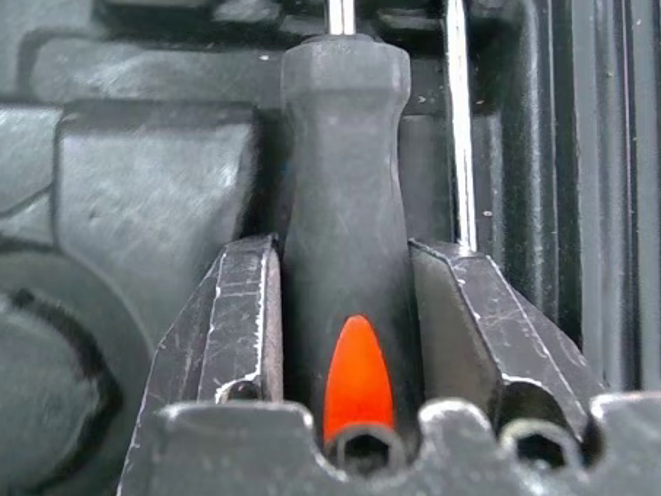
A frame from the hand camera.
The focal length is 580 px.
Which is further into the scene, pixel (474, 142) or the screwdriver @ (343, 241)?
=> pixel (474, 142)
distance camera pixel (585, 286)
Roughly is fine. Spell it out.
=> ten centimetres
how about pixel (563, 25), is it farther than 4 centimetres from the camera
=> yes
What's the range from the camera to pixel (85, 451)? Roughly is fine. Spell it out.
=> nine centimetres
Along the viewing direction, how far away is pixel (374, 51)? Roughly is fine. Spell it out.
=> nine centimetres
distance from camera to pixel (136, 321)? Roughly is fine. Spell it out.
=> nine centimetres
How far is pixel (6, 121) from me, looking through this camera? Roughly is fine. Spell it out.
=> nine centimetres
